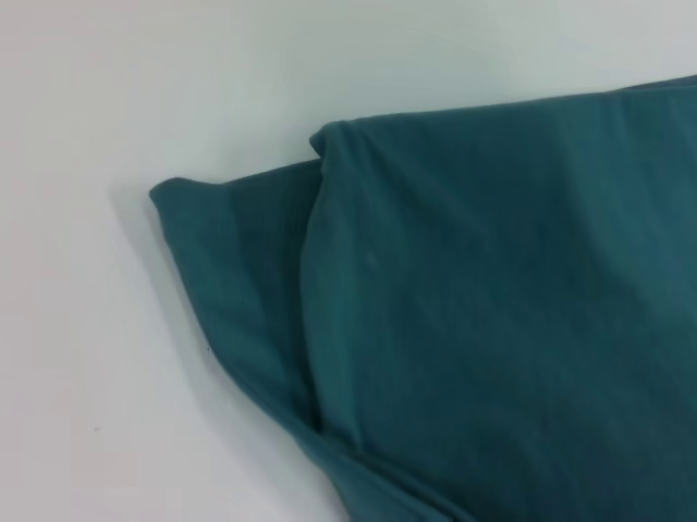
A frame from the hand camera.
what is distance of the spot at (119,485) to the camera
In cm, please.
about 18.8 cm
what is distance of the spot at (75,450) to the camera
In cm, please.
about 18.9 cm
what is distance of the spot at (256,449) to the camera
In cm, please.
about 20.3 cm
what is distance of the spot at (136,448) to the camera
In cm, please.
about 19.4 cm
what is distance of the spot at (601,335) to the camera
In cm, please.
about 24.0 cm
